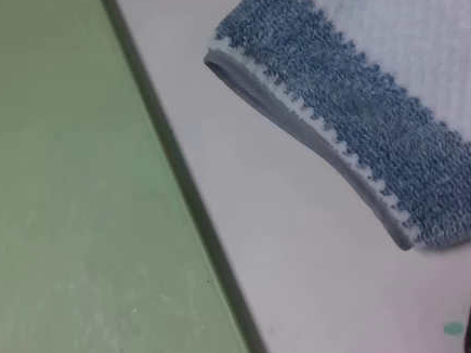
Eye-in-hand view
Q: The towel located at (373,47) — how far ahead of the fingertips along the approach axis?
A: about 8.2 in
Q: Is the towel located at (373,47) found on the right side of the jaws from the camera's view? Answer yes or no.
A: yes
